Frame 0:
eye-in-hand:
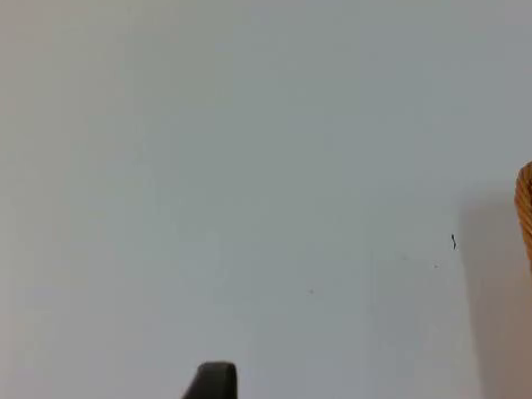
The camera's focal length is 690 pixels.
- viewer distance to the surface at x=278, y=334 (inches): 17.6
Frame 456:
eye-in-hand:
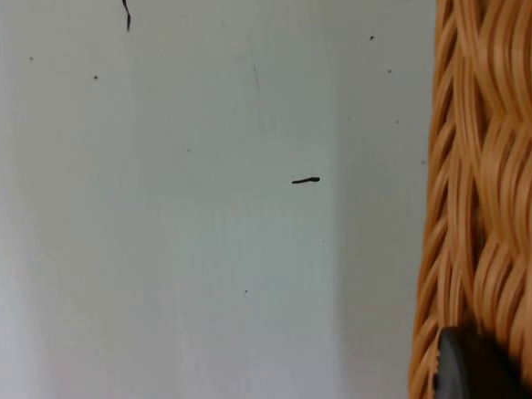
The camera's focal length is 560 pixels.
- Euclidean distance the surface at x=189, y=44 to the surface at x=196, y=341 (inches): 4.8
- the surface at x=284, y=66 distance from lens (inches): 9.1
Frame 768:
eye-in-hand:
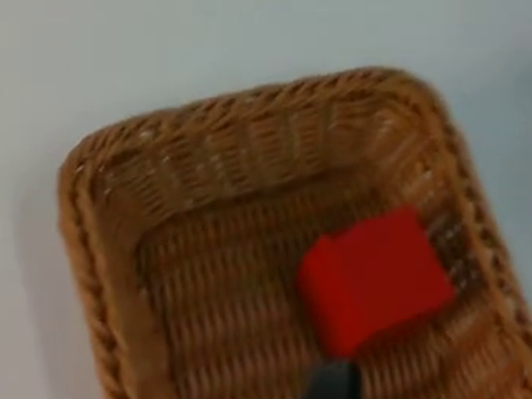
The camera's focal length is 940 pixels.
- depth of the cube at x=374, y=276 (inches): 16.4
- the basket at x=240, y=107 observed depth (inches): 17.7
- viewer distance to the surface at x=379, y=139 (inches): 19.0
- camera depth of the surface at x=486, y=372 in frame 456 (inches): 4.6
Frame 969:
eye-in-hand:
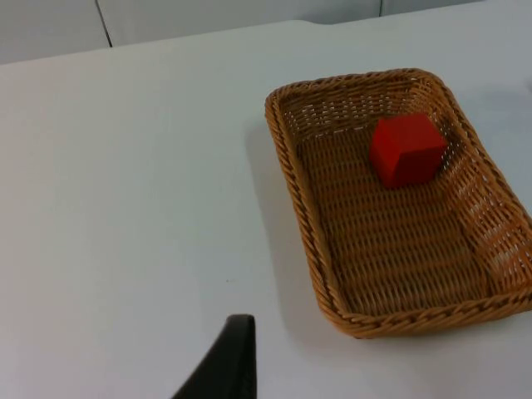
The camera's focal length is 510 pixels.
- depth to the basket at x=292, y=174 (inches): 18.0
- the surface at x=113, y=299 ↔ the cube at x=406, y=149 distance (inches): 11.7
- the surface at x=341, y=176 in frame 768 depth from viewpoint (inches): 19.6
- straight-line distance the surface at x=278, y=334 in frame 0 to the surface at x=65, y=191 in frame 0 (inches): 8.2
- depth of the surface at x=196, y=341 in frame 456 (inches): 9.4
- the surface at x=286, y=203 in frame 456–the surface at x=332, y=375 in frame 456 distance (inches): 3.6
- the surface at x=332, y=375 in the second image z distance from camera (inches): 10.7
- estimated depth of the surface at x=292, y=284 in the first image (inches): 18.6
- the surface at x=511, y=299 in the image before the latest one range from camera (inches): 16.7
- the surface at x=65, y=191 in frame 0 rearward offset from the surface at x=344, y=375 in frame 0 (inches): 4.3
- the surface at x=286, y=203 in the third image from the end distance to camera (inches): 9.5
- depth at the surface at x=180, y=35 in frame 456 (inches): 8.5
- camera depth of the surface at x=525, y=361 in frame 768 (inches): 16.3
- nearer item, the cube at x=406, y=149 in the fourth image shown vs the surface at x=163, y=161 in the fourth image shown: cube at x=406, y=149 in the fourth image shown
